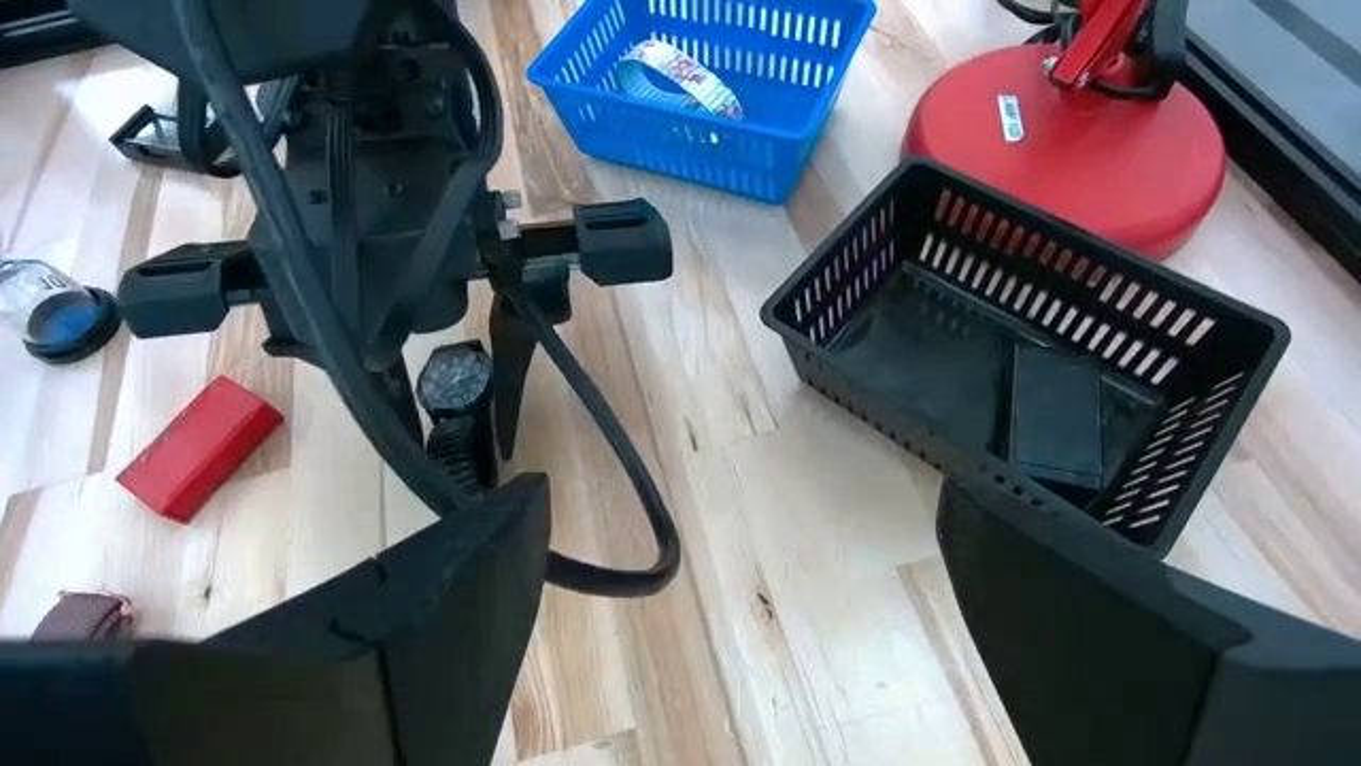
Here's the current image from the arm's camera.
Q: Sliding the brown-strapped watch straight sideways out of the frame, which way is the shorter trip, right or left?
A: Left.
Q: Turn the image a quarter turn anticlockwise: which of the brown-strapped watch or the red block @ (228, 418) is then nearer the left-hand edge?
A: The red block.
Q: Sliding a ruler held flat across the picture from its bottom edge upward, which of the brown-strapped watch or the red block @ (228, 418) does the ruler reach first?
A: The brown-strapped watch.
